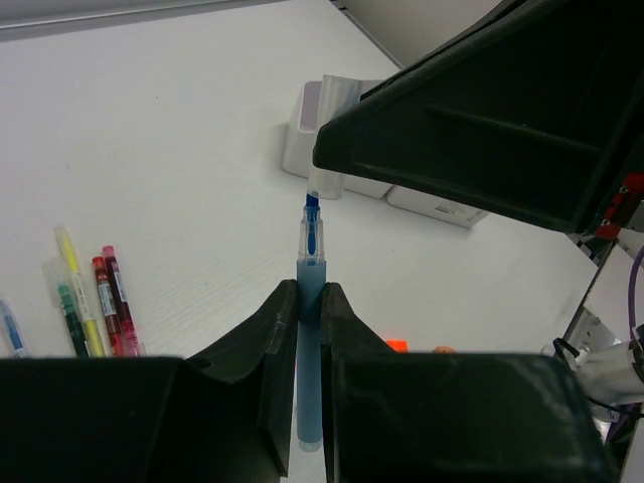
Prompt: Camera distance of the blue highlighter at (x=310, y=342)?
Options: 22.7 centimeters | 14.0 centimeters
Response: 14.0 centimeters

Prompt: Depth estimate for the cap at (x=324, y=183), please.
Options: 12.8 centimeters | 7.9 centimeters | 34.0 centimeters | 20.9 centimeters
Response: 12.8 centimeters

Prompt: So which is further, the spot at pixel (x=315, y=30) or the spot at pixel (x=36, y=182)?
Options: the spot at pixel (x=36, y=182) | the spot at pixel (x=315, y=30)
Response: the spot at pixel (x=315, y=30)

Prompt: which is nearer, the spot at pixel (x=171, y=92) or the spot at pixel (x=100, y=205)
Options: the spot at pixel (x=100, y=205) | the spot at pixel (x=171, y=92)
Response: the spot at pixel (x=100, y=205)

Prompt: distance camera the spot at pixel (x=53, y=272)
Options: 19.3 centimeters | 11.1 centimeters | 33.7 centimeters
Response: 33.7 centimeters

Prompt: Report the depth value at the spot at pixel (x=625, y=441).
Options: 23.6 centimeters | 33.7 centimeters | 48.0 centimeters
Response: 48.0 centimeters

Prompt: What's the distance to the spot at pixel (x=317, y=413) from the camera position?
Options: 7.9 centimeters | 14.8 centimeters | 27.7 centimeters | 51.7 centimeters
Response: 14.8 centimeters

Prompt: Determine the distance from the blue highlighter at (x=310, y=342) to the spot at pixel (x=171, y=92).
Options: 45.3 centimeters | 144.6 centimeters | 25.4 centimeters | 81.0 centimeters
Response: 45.3 centimeters

